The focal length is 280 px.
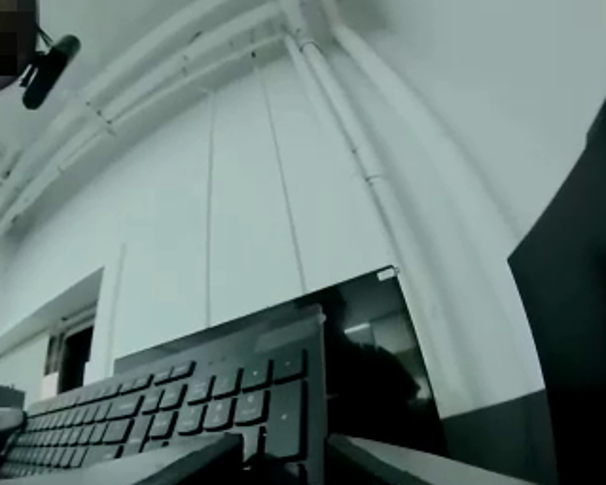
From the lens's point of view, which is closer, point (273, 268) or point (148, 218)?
point (273, 268)

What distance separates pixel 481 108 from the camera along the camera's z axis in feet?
2.471

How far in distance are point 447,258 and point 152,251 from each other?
39.96 inches

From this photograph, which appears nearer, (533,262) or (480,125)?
(533,262)

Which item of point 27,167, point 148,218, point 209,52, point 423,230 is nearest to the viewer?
point 423,230

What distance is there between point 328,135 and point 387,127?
0.642 ft

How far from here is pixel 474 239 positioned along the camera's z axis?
56.2 cm

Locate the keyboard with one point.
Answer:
[177,406]

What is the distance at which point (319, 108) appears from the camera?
3.136 ft

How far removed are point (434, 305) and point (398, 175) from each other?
391 millimetres

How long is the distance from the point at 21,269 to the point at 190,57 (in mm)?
2067

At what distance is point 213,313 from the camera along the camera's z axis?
30.79 inches

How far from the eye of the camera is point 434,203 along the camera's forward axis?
0.690 m

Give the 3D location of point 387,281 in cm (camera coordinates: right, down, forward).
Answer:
(11.5, 5.0, 38.2)

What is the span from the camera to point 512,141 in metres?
0.658

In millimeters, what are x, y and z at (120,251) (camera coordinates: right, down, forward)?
(-800, 12, 1131)

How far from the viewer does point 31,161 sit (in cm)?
160.8

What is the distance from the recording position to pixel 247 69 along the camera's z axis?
1.595 m
